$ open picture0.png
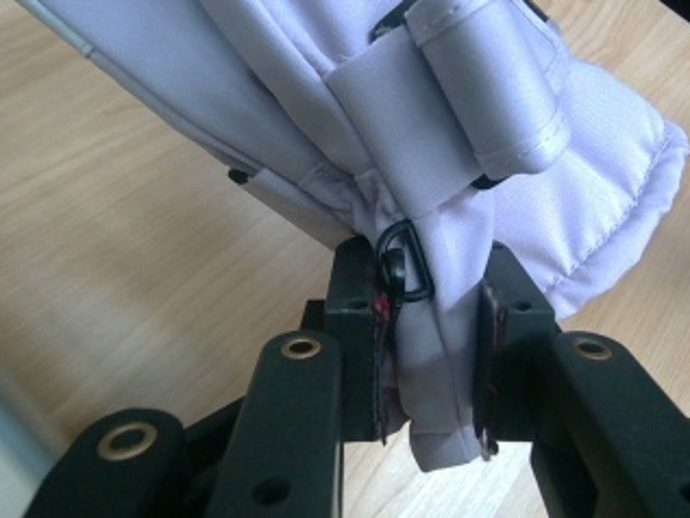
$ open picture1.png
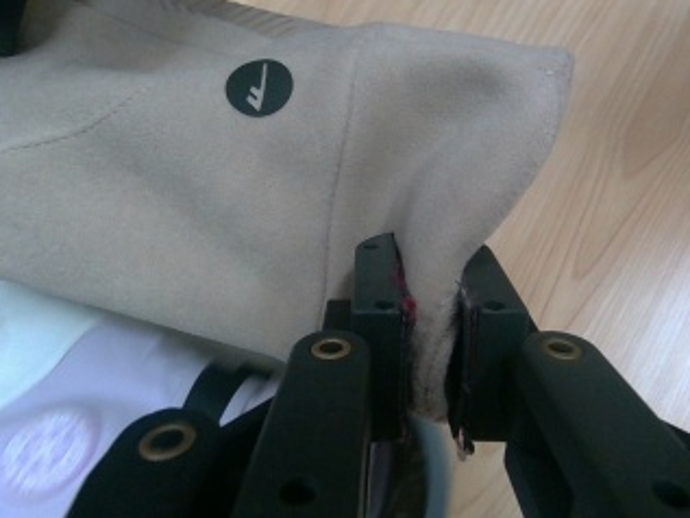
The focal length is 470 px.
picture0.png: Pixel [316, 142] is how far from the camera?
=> It's 0.083 m away.
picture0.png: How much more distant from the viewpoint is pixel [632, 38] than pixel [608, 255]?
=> Depth difference is 0.265 m.
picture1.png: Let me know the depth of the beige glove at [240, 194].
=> That's 0.119 m.
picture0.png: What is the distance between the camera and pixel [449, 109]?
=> Somewhere near 0.074 m.
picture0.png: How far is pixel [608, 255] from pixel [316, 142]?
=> Close to 0.063 m.
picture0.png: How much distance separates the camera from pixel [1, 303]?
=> Looks like 0.206 m.
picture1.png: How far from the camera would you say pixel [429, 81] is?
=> It's roughly 0.102 m from the lens.
